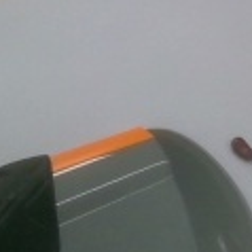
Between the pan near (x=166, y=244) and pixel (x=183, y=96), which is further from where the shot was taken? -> pixel (x=183, y=96)
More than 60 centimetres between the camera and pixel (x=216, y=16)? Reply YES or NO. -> NO
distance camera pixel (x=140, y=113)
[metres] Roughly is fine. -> 0.27 metres
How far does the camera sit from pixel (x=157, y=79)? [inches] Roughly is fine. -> 12 inches
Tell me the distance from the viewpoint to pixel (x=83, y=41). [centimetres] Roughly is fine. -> 33 centimetres
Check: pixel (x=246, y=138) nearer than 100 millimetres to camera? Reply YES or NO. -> NO
